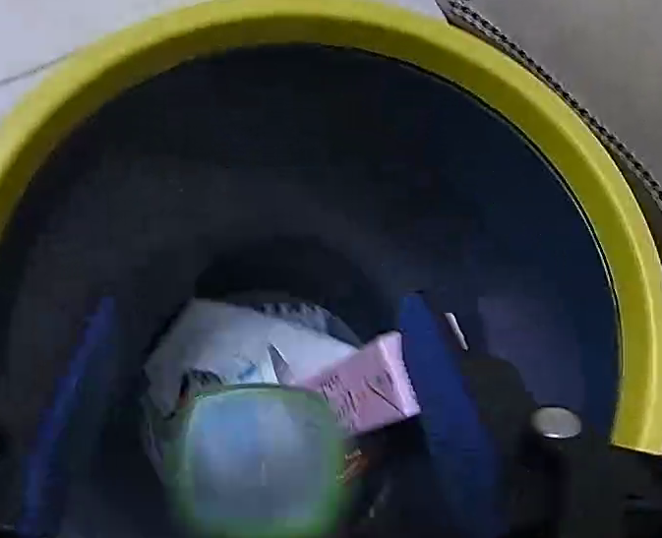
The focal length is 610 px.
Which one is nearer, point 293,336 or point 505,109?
point 505,109

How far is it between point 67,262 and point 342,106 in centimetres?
12.1

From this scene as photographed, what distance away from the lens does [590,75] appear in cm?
68.2

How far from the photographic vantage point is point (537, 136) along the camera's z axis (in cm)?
21.1

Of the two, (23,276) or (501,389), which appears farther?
(23,276)

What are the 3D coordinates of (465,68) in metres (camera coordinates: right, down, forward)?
(0.051, -0.072, 0.210)

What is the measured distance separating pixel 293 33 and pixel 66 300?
126 mm

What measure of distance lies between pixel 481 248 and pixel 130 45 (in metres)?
0.164

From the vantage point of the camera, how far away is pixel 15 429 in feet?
0.249

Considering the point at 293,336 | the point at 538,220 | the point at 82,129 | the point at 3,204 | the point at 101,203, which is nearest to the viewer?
the point at 3,204

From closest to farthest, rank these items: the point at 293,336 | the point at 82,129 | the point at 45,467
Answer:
1. the point at 45,467
2. the point at 82,129
3. the point at 293,336

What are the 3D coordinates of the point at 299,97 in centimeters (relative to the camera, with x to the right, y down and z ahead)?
(-1.2, -6.6, 22.8)

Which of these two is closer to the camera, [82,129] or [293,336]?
[82,129]

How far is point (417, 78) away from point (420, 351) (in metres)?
0.140

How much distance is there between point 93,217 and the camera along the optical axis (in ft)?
0.666

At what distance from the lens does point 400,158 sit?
0.252 metres

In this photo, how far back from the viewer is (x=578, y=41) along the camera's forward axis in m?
0.670

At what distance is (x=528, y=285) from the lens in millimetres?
239

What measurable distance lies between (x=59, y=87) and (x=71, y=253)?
59 mm

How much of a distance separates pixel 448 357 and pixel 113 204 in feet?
0.500

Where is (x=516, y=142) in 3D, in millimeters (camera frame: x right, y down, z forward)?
(71, -45, 219)

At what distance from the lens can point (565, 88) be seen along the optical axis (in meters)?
0.721

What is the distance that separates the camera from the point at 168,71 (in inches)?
7.67
